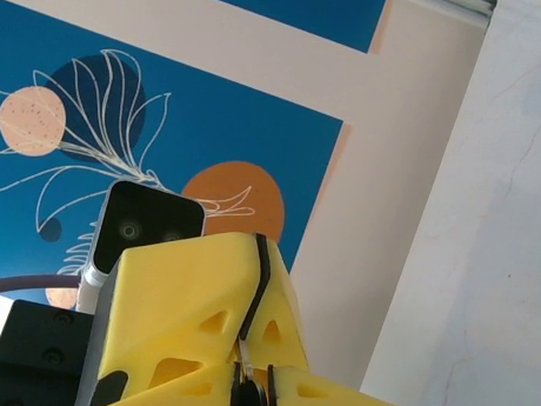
Operator: If I'm looking through this camera, how far away is the spot at pixel column 512, row 142? Use metres. Just the number.
Robot: 0.46
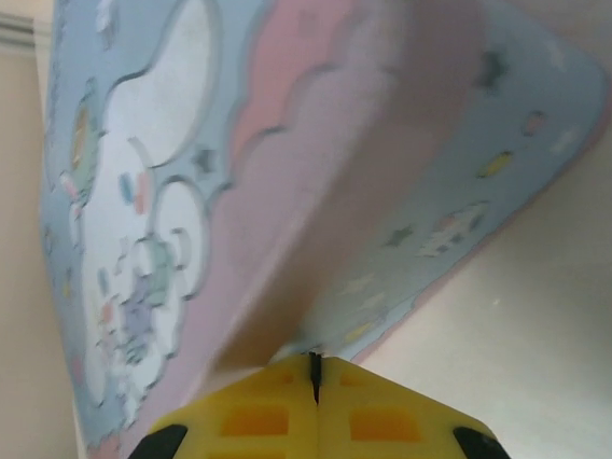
Operator: If I'm looking through this camera, how far away is the spot at pixel column 401, row 342? Use metres. Just the number.
Robot: 0.13
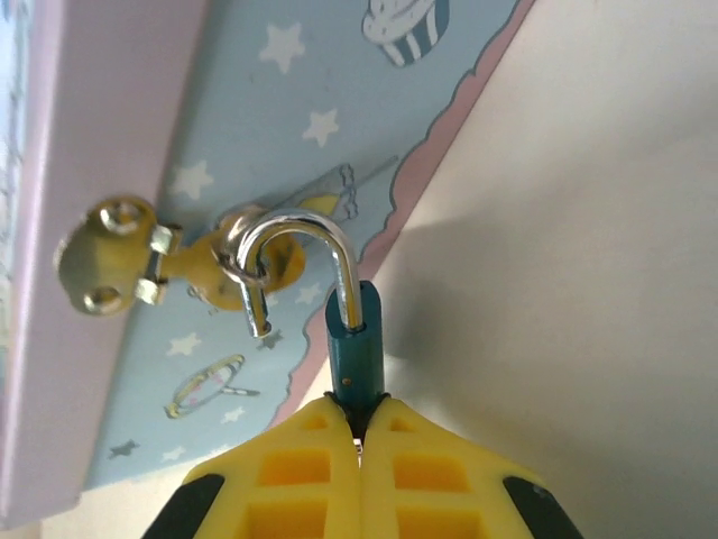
Operator: If I'm looking through this camera, how far away is the spot at pixel column 635, row 334? Use metres. Just the number.
Robot: 0.07
